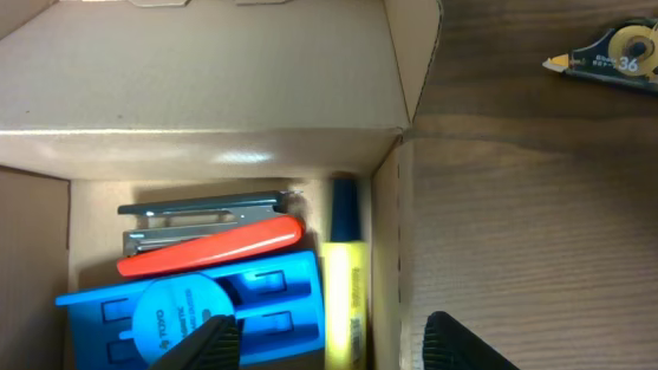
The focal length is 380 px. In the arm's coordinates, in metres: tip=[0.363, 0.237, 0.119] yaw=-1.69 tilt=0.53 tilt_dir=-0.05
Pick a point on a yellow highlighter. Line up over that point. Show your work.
Yellow highlighter: at (346, 255)
Going straight down, the gripper lands at: (337, 289)
Offset right in the image ≈ 0.004 m
Offset up in the image ≈ 0.017 m
Image right, in the arm's axes = (cos(yaw), sin(yaw)) = (cos(-1.69), sin(-1.69)) = (-0.119, -0.993)
Image up, in the arm's axes = (-sin(yaw), cos(yaw)) = (0.993, -0.119)
Move = offset right * image right + offset up * image up = 0.004 * (-0.119, -0.993) + 0.017 * (0.993, -0.119) = (0.016, -0.006) m
Goal = tip + move = (0.363, 0.237) + (0.016, -0.006) = (0.379, 0.231) m
Length of the move = sqrt(0.016^2 + (-0.006)^2) = 0.017 m
Lined up to begin with (within 0.02 m)? 0.017 < 0.02, so yes
